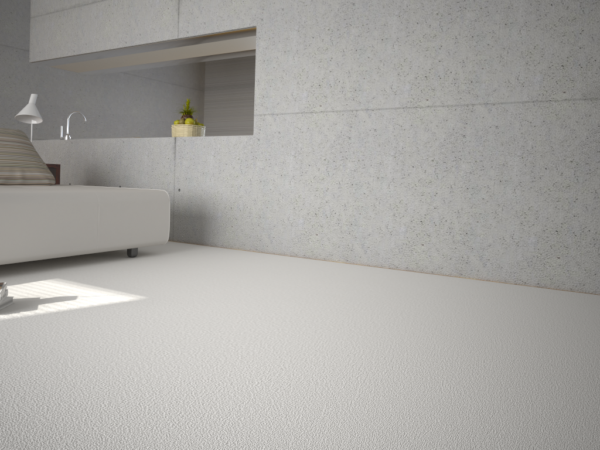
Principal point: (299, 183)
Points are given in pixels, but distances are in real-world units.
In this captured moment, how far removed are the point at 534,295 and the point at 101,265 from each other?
9.32ft

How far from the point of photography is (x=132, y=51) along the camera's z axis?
559cm

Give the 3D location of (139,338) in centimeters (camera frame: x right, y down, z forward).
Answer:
(-64, 61, 205)

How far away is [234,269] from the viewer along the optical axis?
3621mm

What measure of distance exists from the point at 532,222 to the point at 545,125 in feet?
2.07

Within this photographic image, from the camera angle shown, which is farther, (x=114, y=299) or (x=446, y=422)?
(x=114, y=299)

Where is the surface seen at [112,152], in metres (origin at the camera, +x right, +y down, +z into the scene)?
(-2.00, -0.34, 5.51)

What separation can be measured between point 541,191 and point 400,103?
1.14 m

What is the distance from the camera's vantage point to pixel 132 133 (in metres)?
8.80

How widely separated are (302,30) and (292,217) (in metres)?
1.54

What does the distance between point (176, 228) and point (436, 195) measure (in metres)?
2.57

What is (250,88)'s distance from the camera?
9.67 m

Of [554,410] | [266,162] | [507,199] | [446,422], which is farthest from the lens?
[266,162]

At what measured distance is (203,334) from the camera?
6.94 feet

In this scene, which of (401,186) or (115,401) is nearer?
(115,401)

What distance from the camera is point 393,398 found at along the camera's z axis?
5.10 ft

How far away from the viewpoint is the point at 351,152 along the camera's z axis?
4.02 m

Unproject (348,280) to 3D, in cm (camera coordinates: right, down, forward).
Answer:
(31, 62, 332)

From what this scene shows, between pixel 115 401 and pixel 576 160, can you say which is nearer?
pixel 115 401

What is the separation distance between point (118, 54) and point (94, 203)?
2.72 metres

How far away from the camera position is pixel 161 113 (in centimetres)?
933

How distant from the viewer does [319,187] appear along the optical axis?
417 cm

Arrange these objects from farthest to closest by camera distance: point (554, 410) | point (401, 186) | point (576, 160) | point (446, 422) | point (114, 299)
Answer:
point (401, 186), point (576, 160), point (114, 299), point (554, 410), point (446, 422)
